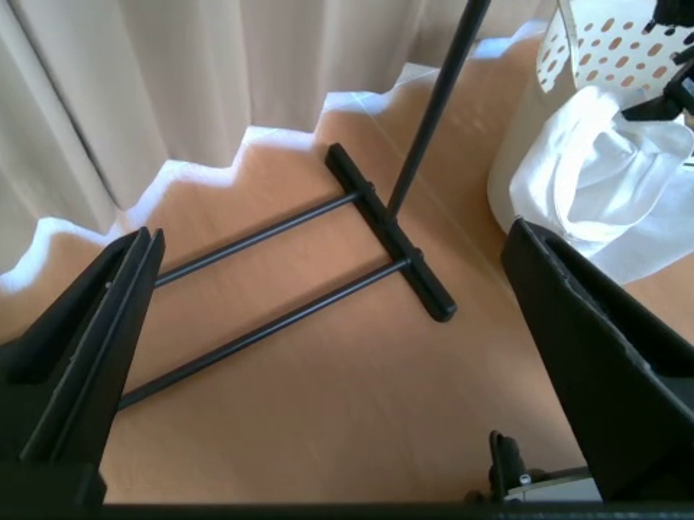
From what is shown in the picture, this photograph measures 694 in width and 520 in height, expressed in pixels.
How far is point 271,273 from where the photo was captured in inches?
33.28

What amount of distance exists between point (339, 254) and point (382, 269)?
86mm

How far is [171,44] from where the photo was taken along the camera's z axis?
643mm

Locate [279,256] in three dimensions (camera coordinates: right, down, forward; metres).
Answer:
(-0.126, -0.007, 0.864)

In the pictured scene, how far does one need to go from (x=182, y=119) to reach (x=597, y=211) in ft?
2.08

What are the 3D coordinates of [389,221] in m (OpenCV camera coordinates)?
(0.073, -0.070, 0.874)

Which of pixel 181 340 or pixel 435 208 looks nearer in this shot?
pixel 181 340

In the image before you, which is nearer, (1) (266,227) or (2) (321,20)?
(2) (321,20)

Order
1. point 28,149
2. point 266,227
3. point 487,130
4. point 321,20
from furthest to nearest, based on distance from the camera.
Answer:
1. point 487,130
2. point 266,227
3. point 321,20
4. point 28,149

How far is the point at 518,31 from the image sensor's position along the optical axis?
1191 mm

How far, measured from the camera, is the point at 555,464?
758 millimetres

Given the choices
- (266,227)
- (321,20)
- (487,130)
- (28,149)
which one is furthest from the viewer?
(487,130)

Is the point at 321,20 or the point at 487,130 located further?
the point at 487,130

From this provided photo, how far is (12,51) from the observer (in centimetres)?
48.3

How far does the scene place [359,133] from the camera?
1.03 m

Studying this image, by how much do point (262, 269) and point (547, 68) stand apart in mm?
544

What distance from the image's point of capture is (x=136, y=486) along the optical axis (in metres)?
0.65

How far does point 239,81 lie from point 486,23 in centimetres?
59.9

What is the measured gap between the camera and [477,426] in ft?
2.52

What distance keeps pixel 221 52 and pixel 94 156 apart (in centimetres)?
25.0

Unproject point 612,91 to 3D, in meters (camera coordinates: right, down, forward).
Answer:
(0.330, -0.212, 0.633)

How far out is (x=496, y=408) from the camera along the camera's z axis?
0.79m

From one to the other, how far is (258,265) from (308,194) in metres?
0.18
